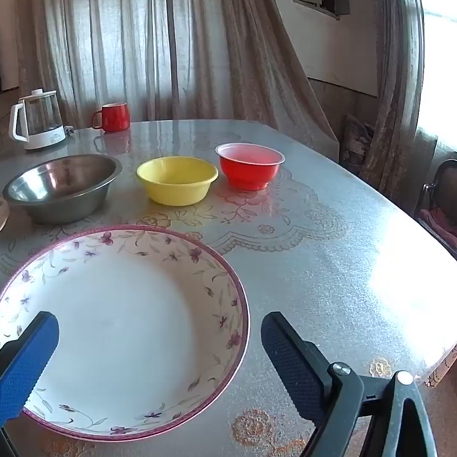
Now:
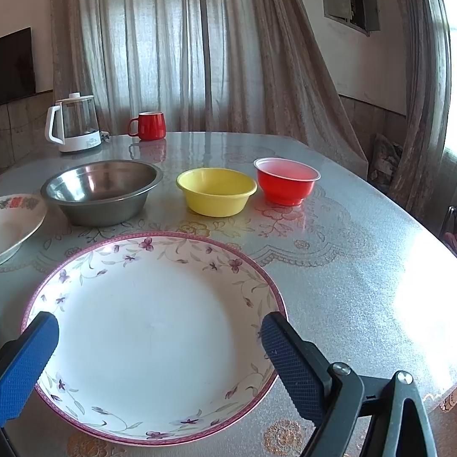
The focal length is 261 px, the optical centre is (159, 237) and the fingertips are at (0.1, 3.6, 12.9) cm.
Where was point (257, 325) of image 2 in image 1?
[218, 315]
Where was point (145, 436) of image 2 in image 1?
[110, 432]
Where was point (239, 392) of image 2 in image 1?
[201, 384]
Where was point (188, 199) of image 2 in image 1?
[149, 190]
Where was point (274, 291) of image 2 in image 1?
[234, 279]
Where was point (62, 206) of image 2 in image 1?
[24, 206]
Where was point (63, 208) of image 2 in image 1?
[25, 208]
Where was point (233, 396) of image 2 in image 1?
[195, 388]
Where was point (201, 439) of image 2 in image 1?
[166, 432]
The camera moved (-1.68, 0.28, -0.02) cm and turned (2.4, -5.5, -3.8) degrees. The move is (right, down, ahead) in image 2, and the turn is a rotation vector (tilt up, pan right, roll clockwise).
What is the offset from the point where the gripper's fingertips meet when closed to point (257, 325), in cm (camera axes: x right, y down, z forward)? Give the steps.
Match in image 1: (218, 315)
Lens distortion: too large to triangulate
Estimated depth ≈ 18.7 cm
Right of the camera ≈ 7.7 cm
Down from the camera ≈ 6.9 cm
Offset = (right, down, depth) − fingertips = (7.7, 6.9, 18.7) − (0.1, 3.6, 12.9) = (7.6, 3.3, 5.8) cm
Would closing now pinch that exact spot? no
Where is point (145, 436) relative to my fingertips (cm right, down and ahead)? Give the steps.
Match in image 1: (110, 432)
Lens distortion: too large to triangulate
Estimated depth ≈ 11.1 cm
Right of the camera ≈ -0.8 cm
Down from the camera ≈ 10.8 cm
Offset = (right, down, depth) − fingertips = (-0.8, 10.8, 11.1) − (0.1, 3.6, 12.9) = (-0.9, 7.2, -1.8) cm
Would closing now pinch that exact spot? no
